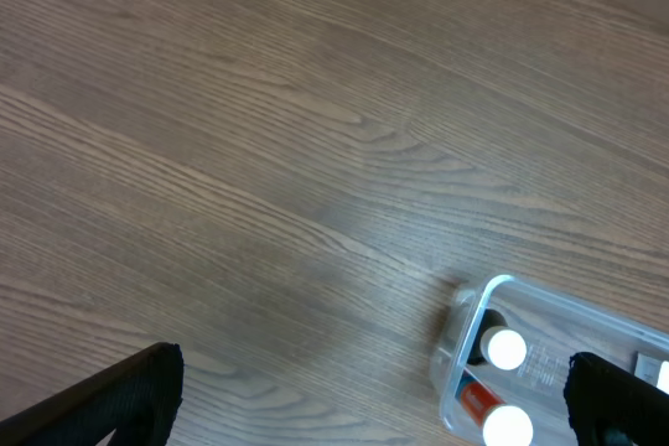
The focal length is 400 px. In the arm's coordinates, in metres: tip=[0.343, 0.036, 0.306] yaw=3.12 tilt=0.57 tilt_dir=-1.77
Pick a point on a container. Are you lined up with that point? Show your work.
Container: at (565, 327)
Spot straight below the gripper: (335, 290)
Offset right in the image ≈ 0.244 m
Offset up in the image ≈ -0.038 m
Image right, in the arm's axes = (cos(yaw), sin(yaw)) = (cos(3.12), sin(3.12)) = (-1.000, 0.022)
Image up, in the arm's axes = (-sin(yaw), cos(yaw)) = (-0.022, -1.000)
Move = offset right · image right + offset up · image up = 0.244 · (-1.000, 0.022) + (-0.038) · (-0.022, -1.000) = (-0.243, 0.043) m
Target = tip + move = (0.343, 0.036) + (-0.243, 0.043) = (0.100, 0.079) m
Distance to move = √((-0.243)² + 0.043²) = 0.247 m
Lined up (within 0.02 m)? 0.247 ≥ 0.02, so no
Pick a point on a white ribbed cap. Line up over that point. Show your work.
White ribbed cap: at (508, 419)
Spot straight below the gripper: (335, 290)
Offset right in the image ≈ 0.115 m
Offset up in the image ≈ -0.079 m
Image right, in the arm's axes = (cos(yaw), sin(yaw)) = (cos(3.12), sin(3.12)) = (-1.000, 0.022)
Image up, in the arm's axes = (-sin(yaw), cos(yaw)) = (-0.022, -1.000)
Move = offset right · image right + offset up · image up = 0.115 · (-1.000, 0.022) + (-0.079) · (-0.022, -1.000) = (-0.113, 0.082) m
Target = tip + move = (0.343, 0.036) + (-0.113, 0.082) = (0.230, 0.118) m
Distance to move = √((-0.113)² + 0.082²) = 0.140 m
Lined up to begin with (within 0.02 m)? 0.140 ≥ 0.02, so no
